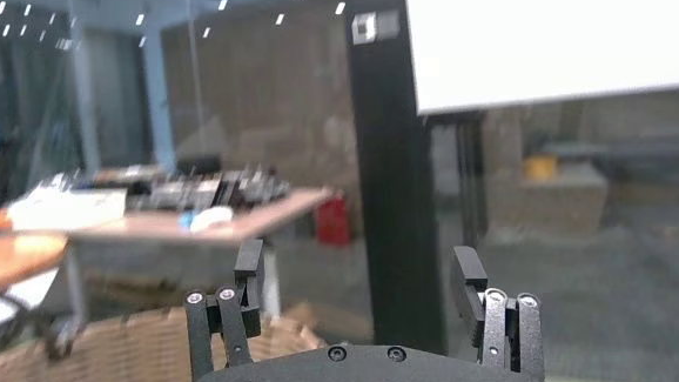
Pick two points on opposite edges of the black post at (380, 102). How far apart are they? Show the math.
Real size ≈ 24.4 cm
Edges: (354, 105), (414, 100)
Size in pixels = √((414 - 354)² + (105 - 100)²) = 60 px
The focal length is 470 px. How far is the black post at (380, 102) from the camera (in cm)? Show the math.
Depth = focal length · real size / size in pixels = 470 · 24.4 / 60 = 191.1 cm
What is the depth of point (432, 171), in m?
1.765
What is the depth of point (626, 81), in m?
1.486
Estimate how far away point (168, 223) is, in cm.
153.9
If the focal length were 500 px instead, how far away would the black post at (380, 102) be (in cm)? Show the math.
Depth = focal length · real size / size in pixels = 500 · 24.4 / 60 = 203.3 cm
